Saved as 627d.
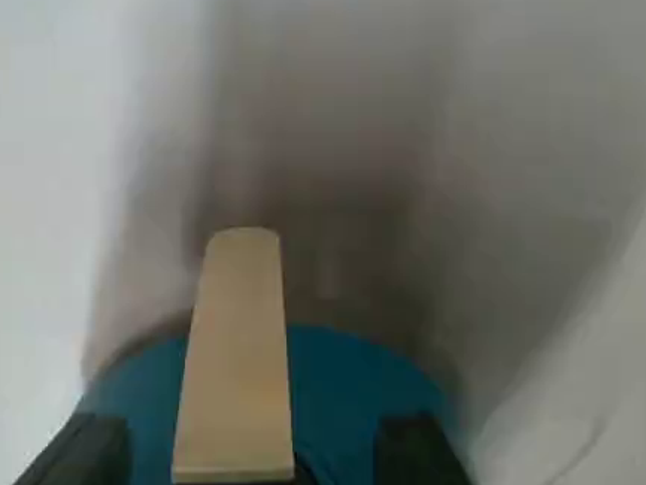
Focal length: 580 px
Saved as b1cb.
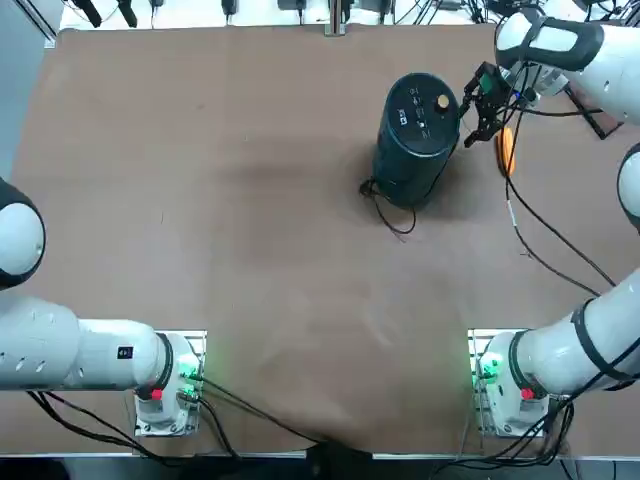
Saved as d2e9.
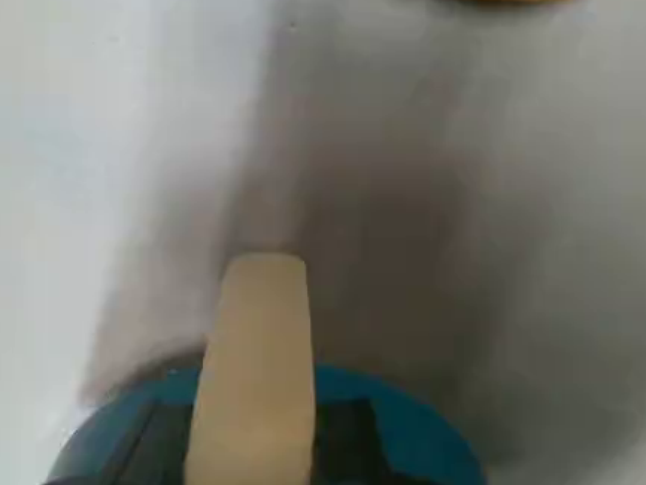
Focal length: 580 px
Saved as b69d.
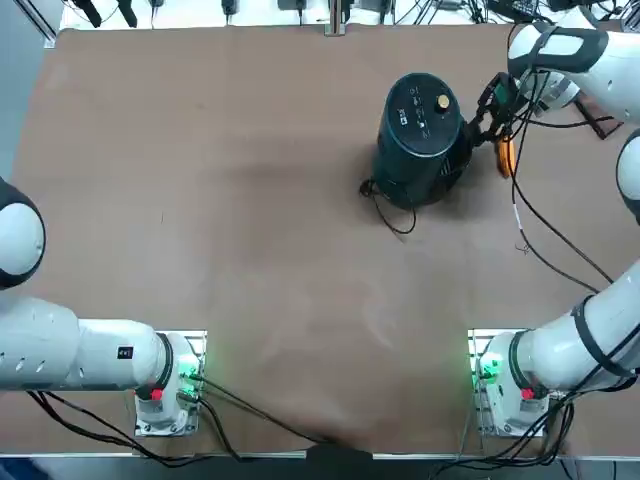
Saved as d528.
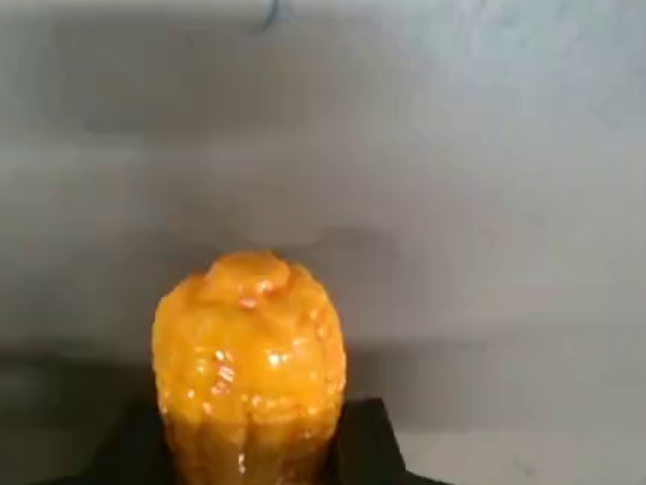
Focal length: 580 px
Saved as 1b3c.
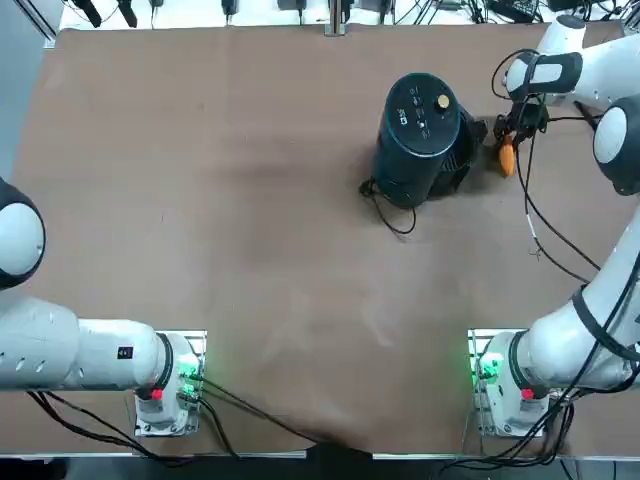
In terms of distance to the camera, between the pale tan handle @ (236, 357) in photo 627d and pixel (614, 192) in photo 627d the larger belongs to pixel (614, 192) in photo 627d.
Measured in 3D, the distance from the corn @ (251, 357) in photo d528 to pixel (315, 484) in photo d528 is three centimetres.
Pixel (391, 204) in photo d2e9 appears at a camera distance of twenty-three centimetres.
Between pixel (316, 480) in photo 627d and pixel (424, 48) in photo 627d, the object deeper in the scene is pixel (424, 48) in photo 627d.
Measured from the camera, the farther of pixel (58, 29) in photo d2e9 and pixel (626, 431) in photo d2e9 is pixel (626, 431) in photo d2e9.
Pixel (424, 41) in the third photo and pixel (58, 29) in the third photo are thirteen centimetres apart.
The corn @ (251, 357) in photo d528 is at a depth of eleven centimetres.
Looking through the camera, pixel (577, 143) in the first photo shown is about twenty-seven centimetres away.
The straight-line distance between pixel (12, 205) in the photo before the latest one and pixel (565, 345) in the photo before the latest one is sixteen centimetres.
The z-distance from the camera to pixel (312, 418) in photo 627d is twenty-two centimetres.
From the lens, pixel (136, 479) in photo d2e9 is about eleven centimetres away.
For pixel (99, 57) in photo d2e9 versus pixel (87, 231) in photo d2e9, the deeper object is pixel (87, 231) in photo d2e9.
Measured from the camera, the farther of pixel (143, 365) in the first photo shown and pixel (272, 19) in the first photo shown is pixel (143, 365) in the first photo shown.
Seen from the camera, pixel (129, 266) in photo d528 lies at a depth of sixteen centimetres.
